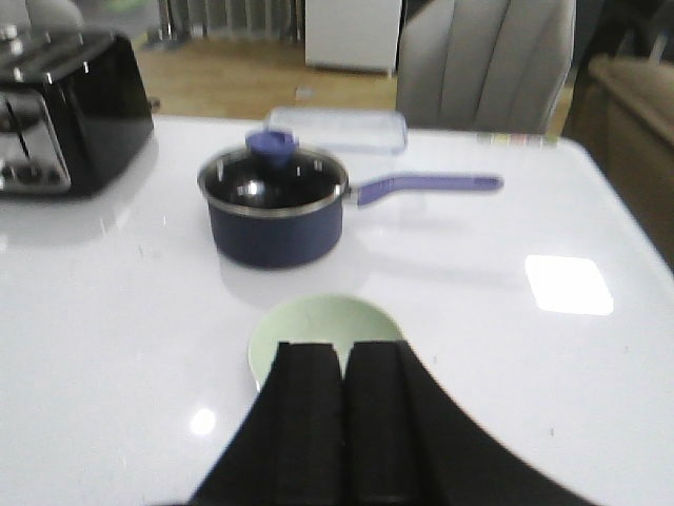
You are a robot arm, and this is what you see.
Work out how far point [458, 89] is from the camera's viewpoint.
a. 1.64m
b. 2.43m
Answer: a
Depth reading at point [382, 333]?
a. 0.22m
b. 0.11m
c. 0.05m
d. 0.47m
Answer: d
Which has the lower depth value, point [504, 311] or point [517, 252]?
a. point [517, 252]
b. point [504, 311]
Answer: b
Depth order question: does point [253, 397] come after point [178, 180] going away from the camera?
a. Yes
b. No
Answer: b
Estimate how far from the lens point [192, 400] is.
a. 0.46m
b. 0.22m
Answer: a
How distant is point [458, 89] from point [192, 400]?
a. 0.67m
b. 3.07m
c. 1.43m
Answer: c
